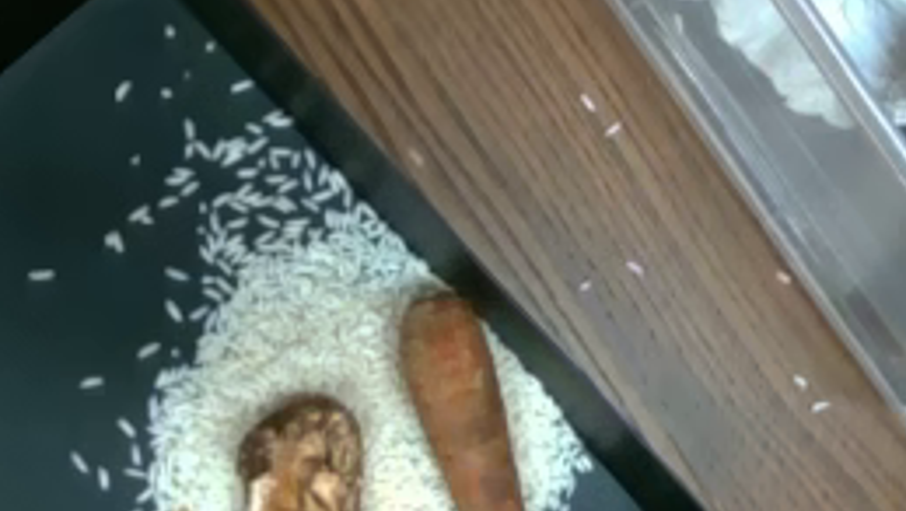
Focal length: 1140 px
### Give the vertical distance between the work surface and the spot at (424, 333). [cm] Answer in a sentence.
Its height is 2.6 centimeters.

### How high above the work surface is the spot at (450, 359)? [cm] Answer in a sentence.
Its height is 3.1 centimeters.

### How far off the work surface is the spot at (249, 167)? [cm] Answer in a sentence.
Its height is 0.0 centimeters.

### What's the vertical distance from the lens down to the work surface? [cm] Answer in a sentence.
It's 35.5 centimeters up.

